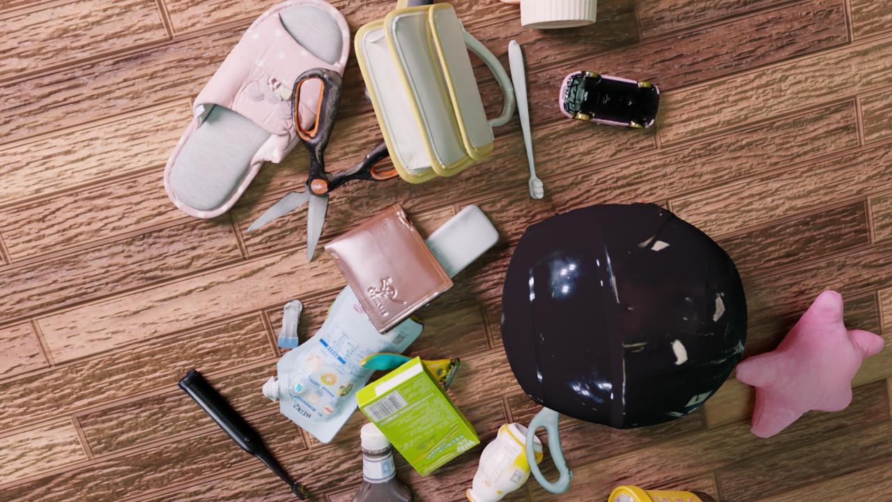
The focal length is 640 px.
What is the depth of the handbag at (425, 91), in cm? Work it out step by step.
Edges: (400, 0), (461, 171)
True span across the view: about 18.6 cm
Span in the image = sqrt((461 - 400)^2 + (171 - 0)^2) = 182 px
Depth = focal length * true span / span in the image = 640 * 18.6 / 182 = 65.4 cm
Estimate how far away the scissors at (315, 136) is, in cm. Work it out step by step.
Edges: (316, 67), (265, 224)
True span across the view: about 17.5 cm
Span in the image = sqrt((316 - 265)^2 + (224 - 67)^2) = 165 px
Depth = focal length * true span / span in the image = 640 * 17.5 / 165 = 67.9 cm
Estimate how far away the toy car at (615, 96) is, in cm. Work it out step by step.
Edges: (560, 91), (658, 107)
True span across the view: about 11.3 cm
Span in the image = sqrt((658 - 560)^2 + (107 - 91)^2) = 99 px
Depth = focal length * true span / span in the image = 640 * 11.3 / 99 = 73.1 cm
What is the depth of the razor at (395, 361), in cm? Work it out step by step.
Edges: (360, 363), (457, 370)
True span across the view: about 11.4 cm
Span in the image = sqrt((457 - 360)^2 + (370 - 363)^2) = 97 px
Depth = focal length * true span / span in the image = 640 * 11.4 / 97 = 75.2 cm
